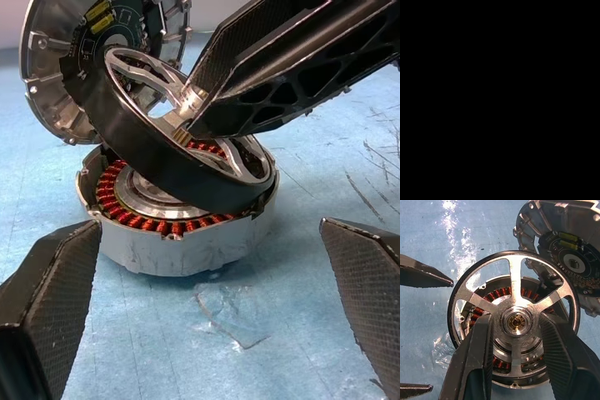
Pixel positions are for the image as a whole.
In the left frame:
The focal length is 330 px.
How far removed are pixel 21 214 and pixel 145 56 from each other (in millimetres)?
124

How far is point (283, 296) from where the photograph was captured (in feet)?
0.49

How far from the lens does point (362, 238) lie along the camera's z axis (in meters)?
0.08

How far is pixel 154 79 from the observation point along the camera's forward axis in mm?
132

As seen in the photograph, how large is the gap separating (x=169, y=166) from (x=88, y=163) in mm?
79

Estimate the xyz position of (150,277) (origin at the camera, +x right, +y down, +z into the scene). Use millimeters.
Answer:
(-24, 38, 157)

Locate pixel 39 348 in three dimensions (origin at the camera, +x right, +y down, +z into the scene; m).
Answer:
(-0.031, 0.028, 0.060)

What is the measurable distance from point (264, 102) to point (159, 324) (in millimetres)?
98

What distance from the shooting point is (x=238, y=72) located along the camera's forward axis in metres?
0.10

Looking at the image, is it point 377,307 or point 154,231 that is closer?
point 377,307

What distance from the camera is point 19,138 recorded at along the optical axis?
27.6 centimetres

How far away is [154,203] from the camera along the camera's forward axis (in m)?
0.15

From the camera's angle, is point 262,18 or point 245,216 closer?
point 262,18

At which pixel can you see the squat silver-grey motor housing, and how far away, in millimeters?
[180, 237], 137 millimeters

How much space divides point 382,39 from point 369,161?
0.526 ft

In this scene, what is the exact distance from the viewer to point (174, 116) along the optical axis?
120 mm

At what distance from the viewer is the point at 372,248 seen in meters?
0.08
